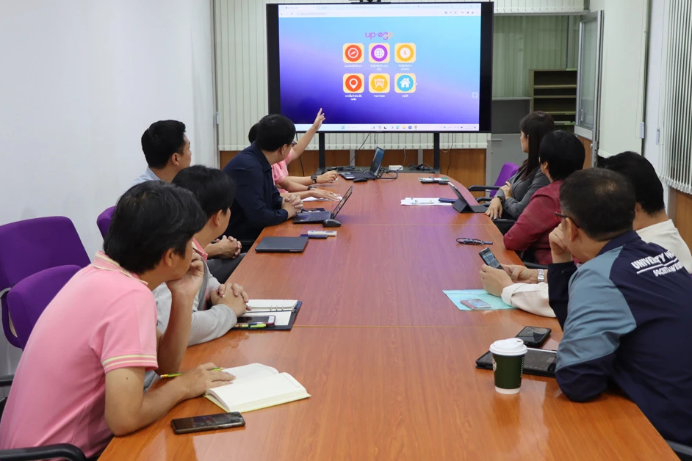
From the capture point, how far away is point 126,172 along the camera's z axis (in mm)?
5307

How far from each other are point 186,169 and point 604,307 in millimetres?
1612

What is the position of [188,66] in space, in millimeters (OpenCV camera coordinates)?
(-1444, -1505, 6997)

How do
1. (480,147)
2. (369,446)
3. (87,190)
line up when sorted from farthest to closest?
(480,147) > (87,190) > (369,446)

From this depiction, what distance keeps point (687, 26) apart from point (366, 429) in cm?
421

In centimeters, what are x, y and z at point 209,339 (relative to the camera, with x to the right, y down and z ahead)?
(-41, 33, 233)

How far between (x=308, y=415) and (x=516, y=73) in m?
7.64

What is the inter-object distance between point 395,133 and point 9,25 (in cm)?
491

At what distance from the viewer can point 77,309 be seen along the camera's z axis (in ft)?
5.73

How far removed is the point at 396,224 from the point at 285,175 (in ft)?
5.98

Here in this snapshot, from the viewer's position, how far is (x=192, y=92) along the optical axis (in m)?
7.16

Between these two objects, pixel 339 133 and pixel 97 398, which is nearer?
pixel 97 398

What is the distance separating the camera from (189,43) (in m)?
7.03

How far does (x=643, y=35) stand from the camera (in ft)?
18.8

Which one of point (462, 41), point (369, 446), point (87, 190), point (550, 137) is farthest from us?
point (462, 41)

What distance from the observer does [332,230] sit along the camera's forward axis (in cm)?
403

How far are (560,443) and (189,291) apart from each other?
983 millimetres

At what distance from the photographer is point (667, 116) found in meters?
5.24

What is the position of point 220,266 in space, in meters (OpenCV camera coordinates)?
(-0.60, 0.18, 3.69)

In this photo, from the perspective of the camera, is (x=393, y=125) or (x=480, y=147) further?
(x=480, y=147)

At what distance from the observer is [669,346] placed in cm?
184

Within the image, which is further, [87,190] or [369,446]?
[87,190]

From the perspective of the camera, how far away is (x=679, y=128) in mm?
5007
